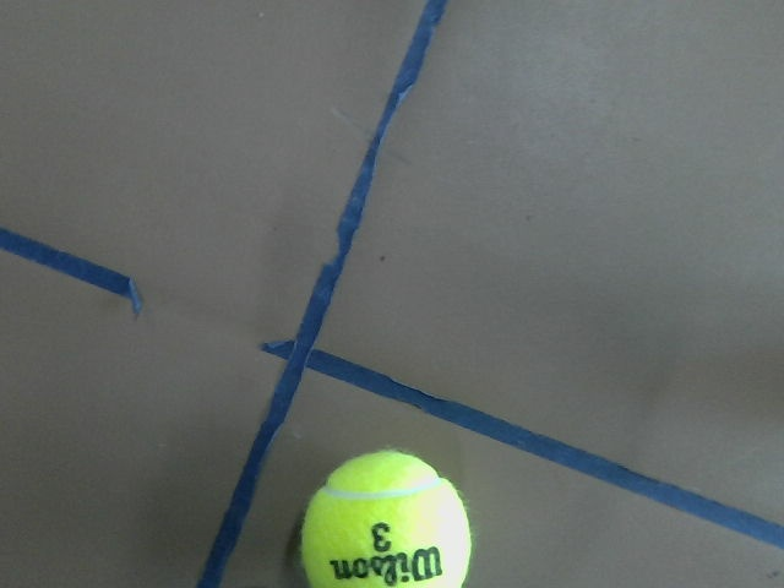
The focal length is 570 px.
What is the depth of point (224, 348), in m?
0.28
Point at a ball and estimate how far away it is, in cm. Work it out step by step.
Pixel: (385, 523)
Endpoints: (304, 519), (467, 519)
Size in the image = 467 - 304 = 163 px
Real size: about 6.5 cm
Depth = focal length * real size / size in the image = 570 * 6.5 / 163 = 22.7 cm
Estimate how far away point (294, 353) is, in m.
0.28
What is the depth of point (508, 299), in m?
0.28
